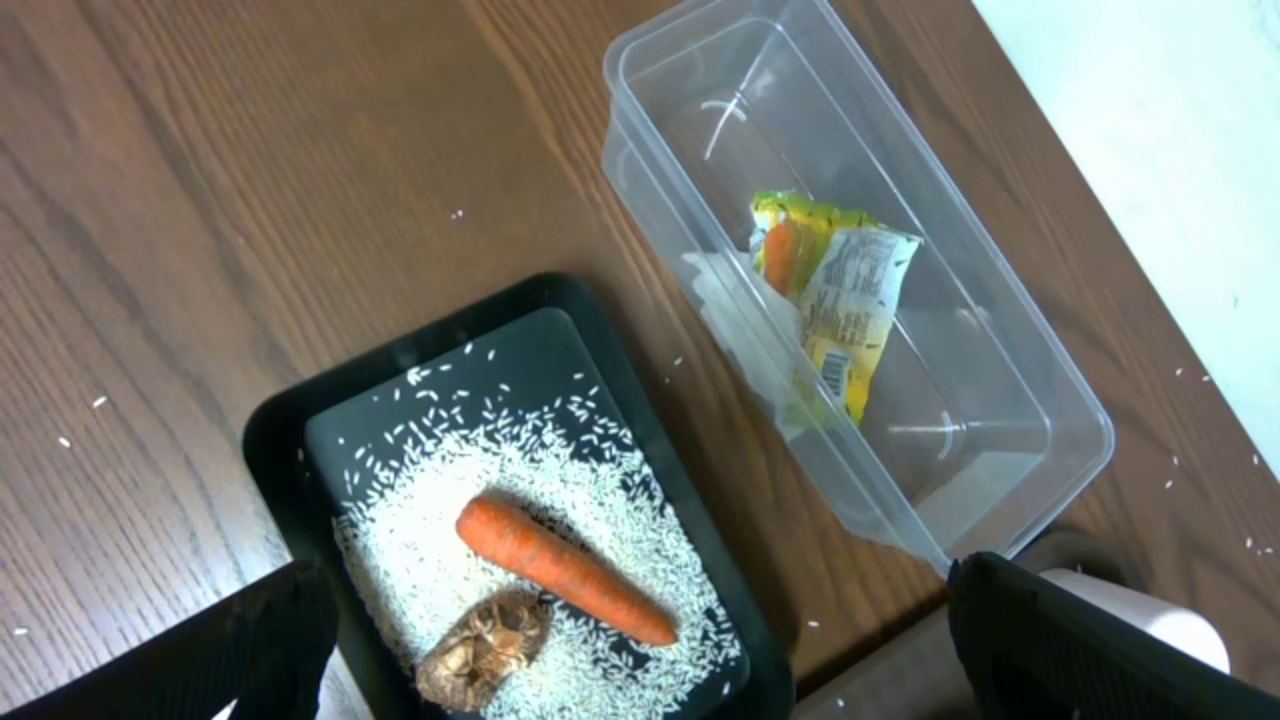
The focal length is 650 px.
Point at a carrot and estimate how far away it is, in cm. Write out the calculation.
Pixel: (501, 531)
Endpoints: (463, 514), (670, 623)
Size in the image = √((670 − 463)² + (623 − 514)²) = 234 px
Actual size ≈ 12.8 cm
Distance from the camera = focal length × actual size / size in the image = 650 × 12.8 / 234 = 35.6 cm
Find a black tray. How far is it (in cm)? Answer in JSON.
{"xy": [301, 487], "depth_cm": 33.7}
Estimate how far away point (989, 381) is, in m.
0.392
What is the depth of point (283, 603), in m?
0.082
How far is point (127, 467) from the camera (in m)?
0.327
